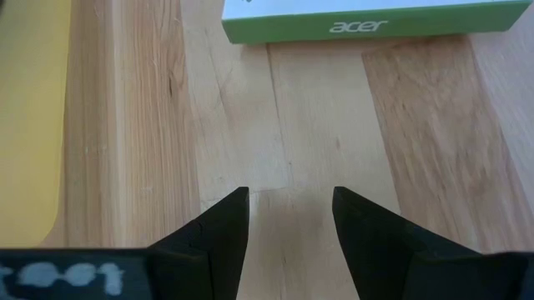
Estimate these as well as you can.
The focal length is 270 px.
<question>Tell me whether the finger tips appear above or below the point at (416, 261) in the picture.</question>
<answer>The finger tips appear above the point at (416, 261) in the picture.</answer>
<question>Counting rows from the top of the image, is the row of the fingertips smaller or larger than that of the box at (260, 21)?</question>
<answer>The row number is larger for the fingertips.</answer>
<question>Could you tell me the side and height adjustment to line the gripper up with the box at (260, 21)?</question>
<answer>Shift 1.4 centimeters left and 6.9 centimeters up.</answer>
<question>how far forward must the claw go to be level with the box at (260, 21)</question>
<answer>3.0 centimeters from the fingertips.</answer>
